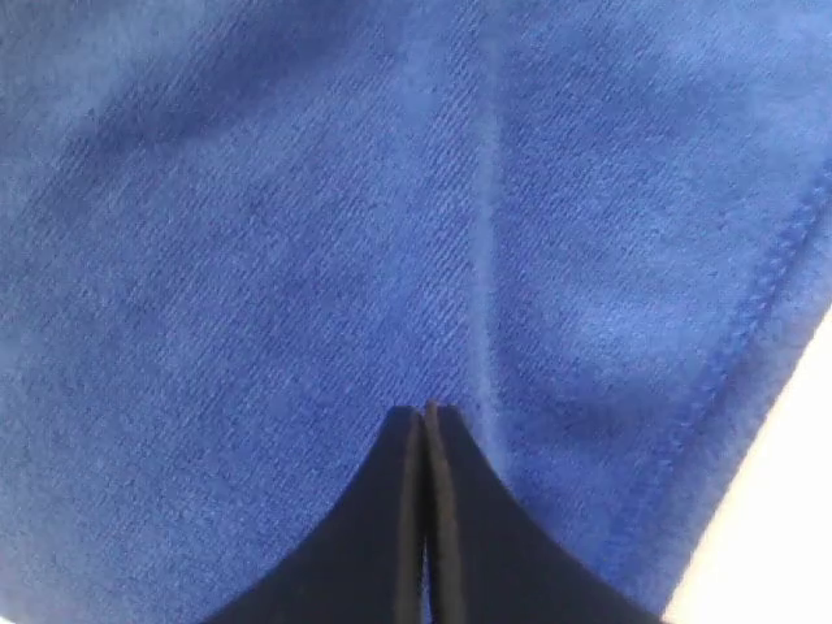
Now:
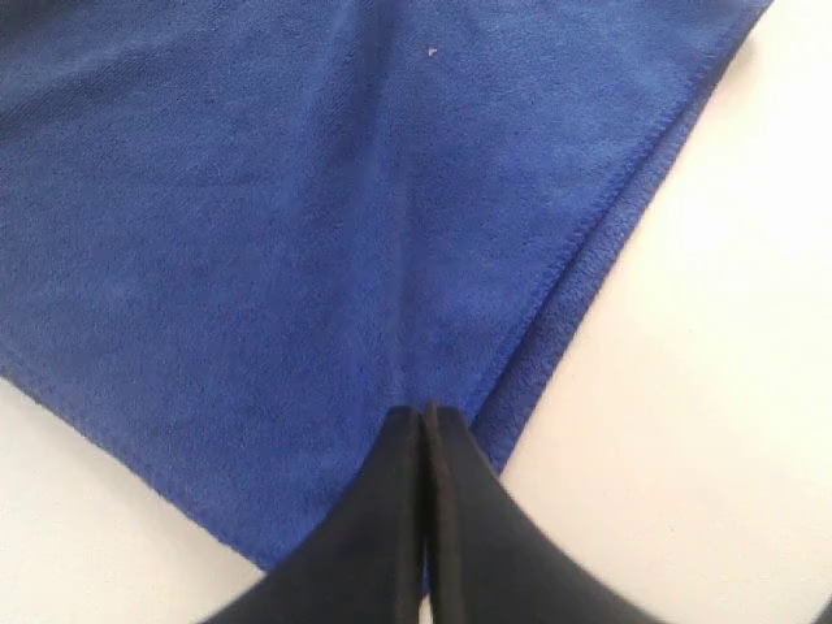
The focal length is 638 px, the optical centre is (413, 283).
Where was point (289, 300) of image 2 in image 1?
[300, 289]
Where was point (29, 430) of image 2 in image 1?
out of view
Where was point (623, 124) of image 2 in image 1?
out of view
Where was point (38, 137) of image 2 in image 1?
out of view
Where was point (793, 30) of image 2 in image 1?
out of view
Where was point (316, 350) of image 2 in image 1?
[352, 372]
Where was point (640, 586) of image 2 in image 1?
out of view
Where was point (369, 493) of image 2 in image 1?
on the gripper
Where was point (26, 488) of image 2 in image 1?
out of view
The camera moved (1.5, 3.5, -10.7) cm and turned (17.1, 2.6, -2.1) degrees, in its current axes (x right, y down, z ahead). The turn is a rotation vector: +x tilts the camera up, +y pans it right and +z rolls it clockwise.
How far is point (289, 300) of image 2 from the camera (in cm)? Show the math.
In image 1: (300, 289)
Lens distortion: small
With the camera's turn undone = (300, 289) rotated by (-17.1, -2.6, 2.1) degrees = (260, 482)
Parallax in y = 482 - 300 = 182 px
Pixels from centre = 482 - 283 = 199 px
Depth = (focal length × move down - pixels from centre × move ahead) / parallax = (638 × 3.5 - 199 × (-10.7)) / 182 = (2233 - (-2129.3)) / 182 = 4362.3 / 182 = 24.0 cm
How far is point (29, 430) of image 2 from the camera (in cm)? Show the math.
In image 1: out of view, so can't triangulate
Depth by eye ≈ 21.8 cm
